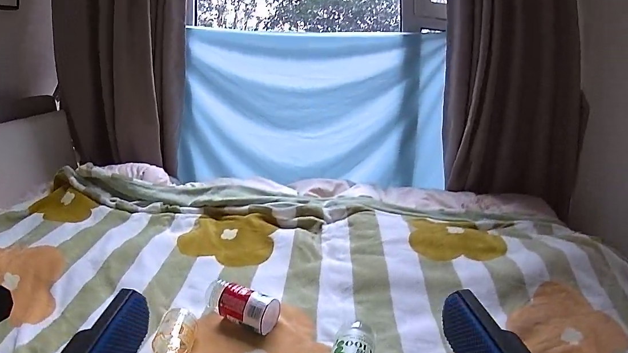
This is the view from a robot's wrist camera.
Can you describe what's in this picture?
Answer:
A few clear containers lie on a bed with a striped, flower-patterned cover, in front of a window partly covered by a cloth, with two dark gripper fingers at the bottom edge.
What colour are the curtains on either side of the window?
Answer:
The curtains are a greyish brown.
Figure out the length of the red-labelled bottle @ (249, 308). Round it. Don't use digits.
Answer:
thirteen centimetres
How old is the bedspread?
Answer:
The photo can't show how old the bedspread is.
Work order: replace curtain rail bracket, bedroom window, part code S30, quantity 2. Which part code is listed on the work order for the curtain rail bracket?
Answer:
The part code listed is S30.
